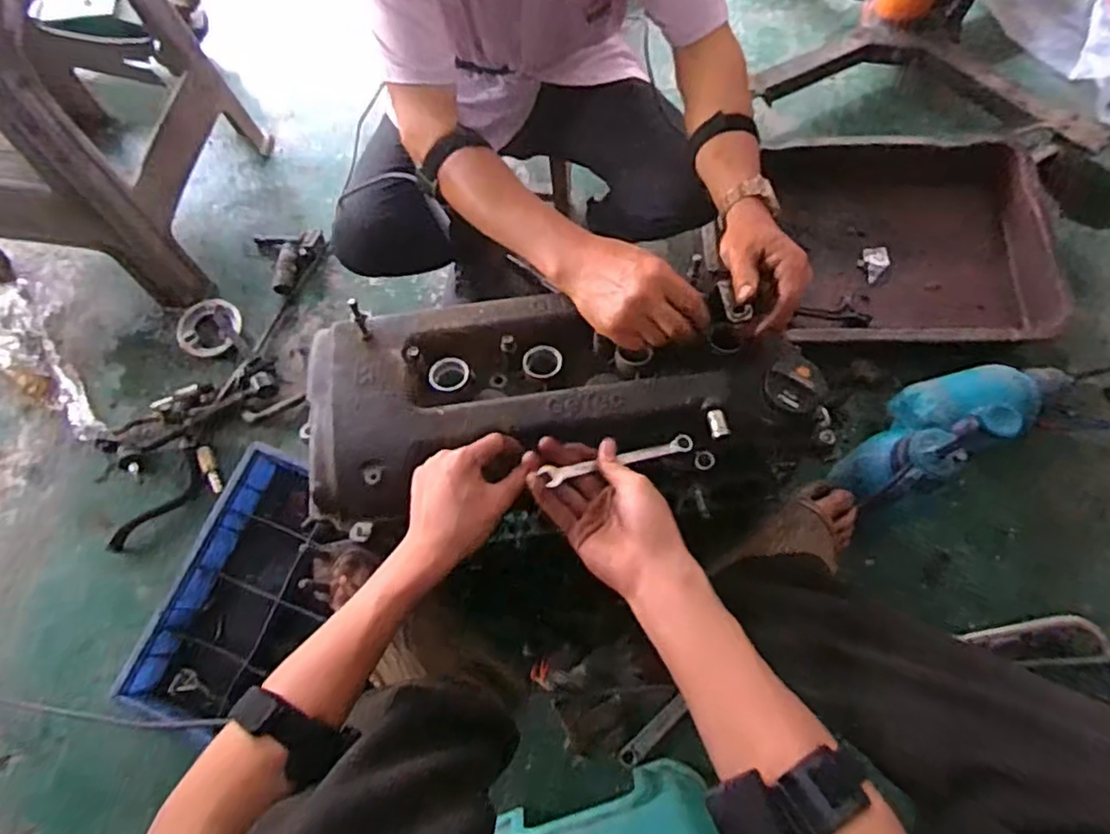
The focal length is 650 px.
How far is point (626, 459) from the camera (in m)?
0.548
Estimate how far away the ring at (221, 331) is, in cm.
123.1
